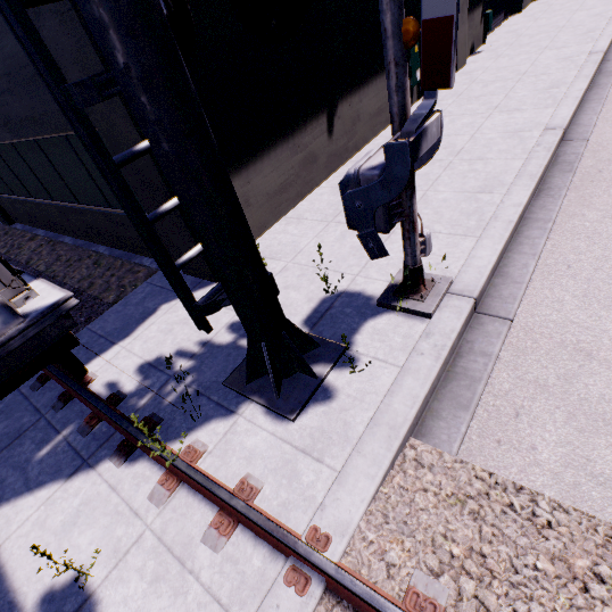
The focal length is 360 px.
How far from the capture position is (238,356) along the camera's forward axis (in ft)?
14.8

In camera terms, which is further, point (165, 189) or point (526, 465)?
point (165, 189)

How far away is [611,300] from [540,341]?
3.24 feet

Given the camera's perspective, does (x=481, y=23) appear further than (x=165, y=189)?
Yes

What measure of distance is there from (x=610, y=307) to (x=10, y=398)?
7.66 m

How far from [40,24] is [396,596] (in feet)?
21.7

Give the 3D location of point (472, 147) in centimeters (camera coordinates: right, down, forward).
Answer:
(329, -314, 733)

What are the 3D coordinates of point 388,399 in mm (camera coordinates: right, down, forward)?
(790, 906, 3503)

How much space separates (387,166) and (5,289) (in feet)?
12.9

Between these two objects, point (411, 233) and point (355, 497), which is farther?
point (411, 233)

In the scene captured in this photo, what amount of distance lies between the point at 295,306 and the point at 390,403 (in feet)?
6.60

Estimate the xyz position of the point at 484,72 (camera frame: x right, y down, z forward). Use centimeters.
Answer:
(527, -693, 1103)

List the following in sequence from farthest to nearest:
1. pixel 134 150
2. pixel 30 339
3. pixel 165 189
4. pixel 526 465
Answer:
pixel 165 189 → pixel 30 339 → pixel 526 465 → pixel 134 150

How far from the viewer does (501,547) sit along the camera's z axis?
2534mm

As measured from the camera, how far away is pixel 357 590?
7.65 ft

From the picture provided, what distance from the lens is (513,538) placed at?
2570 mm

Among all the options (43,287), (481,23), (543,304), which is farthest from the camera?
(481,23)

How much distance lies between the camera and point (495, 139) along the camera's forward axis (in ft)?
24.1

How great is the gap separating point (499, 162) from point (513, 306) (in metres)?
3.60

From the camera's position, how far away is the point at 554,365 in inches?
144

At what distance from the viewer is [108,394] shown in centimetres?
460

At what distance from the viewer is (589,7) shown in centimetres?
1371

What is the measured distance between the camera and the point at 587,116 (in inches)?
294
